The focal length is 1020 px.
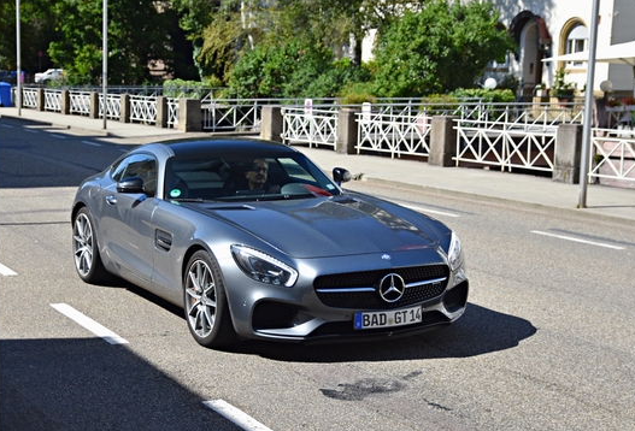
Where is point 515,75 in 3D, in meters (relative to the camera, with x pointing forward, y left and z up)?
(51.66, -9.97, 7.08)

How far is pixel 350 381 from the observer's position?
6.64 meters

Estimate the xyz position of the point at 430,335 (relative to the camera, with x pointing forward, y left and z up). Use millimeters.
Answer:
(7857, -870, -922)

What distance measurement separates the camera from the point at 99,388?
21.1ft

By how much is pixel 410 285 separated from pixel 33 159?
1836 centimetres

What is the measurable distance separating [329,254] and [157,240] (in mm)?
1762

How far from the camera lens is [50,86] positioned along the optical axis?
57.1 metres

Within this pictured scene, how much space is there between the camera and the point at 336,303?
22.6 ft

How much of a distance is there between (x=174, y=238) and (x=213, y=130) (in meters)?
30.0

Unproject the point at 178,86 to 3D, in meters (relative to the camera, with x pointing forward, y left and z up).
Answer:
(49.30, 6.69, 6.25)

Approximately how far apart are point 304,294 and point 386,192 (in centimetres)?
1345

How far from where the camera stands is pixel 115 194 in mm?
9060

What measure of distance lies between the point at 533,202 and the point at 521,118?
1860 cm

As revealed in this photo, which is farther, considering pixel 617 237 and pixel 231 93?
pixel 231 93

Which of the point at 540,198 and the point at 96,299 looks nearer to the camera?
the point at 96,299

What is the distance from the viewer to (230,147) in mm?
8694

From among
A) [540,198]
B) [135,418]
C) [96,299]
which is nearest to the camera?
[135,418]

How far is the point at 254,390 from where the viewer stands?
6403 millimetres

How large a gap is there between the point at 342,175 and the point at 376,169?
1481 centimetres

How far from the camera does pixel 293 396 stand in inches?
248

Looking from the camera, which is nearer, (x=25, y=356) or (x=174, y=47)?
(x=25, y=356)

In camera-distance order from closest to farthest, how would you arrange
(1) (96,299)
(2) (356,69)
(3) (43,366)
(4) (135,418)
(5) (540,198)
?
(4) (135,418), (3) (43,366), (1) (96,299), (5) (540,198), (2) (356,69)

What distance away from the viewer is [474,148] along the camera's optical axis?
24.2 metres
